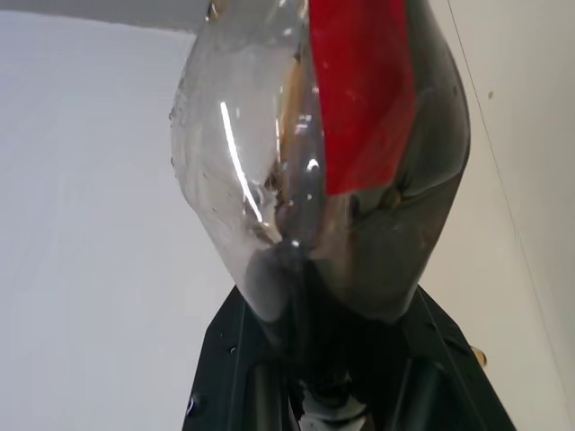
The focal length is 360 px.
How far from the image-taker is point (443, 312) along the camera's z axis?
7.4cm

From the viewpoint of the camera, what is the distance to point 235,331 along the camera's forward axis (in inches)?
2.65

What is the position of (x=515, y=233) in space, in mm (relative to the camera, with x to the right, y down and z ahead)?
(167, 12, 254)

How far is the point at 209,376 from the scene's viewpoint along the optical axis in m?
0.06

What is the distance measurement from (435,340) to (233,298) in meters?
0.04

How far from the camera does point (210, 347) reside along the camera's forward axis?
0.07 metres

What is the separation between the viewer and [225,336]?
0.07 meters

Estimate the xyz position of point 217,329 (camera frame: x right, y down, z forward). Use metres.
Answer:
(-0.013, 0.022, 0.069)

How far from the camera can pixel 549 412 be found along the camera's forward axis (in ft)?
0.71

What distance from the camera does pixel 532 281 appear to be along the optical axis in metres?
0.24

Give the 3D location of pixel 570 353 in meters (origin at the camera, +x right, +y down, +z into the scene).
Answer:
(0.169, 0.081, 0.206)

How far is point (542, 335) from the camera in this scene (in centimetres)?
22.5

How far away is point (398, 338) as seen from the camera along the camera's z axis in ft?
0.22
